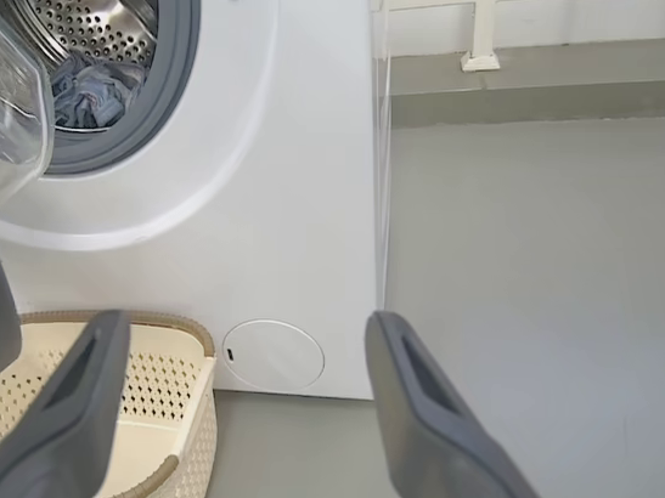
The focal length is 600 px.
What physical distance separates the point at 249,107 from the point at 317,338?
23.1 cm

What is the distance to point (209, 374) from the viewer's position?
49.9 centimetres

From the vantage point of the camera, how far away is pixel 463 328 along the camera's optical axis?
29.13 inches

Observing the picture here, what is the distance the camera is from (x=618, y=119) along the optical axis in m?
1.212

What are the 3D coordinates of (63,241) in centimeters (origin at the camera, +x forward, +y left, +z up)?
(54.7, 25.8, 0.7)

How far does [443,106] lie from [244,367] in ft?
2.400

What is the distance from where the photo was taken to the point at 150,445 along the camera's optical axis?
0.615 m

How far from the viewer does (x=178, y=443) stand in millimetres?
446

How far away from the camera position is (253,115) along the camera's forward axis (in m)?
0.461

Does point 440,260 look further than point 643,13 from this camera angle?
No

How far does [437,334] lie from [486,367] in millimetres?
69

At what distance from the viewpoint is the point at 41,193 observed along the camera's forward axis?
526 millimetres

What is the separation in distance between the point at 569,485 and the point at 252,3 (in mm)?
479

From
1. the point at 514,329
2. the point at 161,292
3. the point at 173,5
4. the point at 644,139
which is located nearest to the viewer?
the point at 173,5

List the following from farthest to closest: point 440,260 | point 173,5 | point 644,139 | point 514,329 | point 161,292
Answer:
point 644,139 > point 440,260 > point 514,329 > point 161,292 > point 173,5

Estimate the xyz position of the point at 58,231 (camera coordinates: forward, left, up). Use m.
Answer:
(0.548, 0.264, 0.017)

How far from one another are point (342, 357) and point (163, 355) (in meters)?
0.177

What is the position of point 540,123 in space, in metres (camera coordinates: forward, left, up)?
(1.209, -0.386, 0.239)

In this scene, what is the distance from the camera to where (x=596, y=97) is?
1.186m

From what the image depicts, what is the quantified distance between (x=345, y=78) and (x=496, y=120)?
83.1 cm

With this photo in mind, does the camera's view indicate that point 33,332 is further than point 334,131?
Yes

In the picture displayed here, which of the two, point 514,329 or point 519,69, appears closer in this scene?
point 514,329

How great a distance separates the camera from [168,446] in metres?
0.609
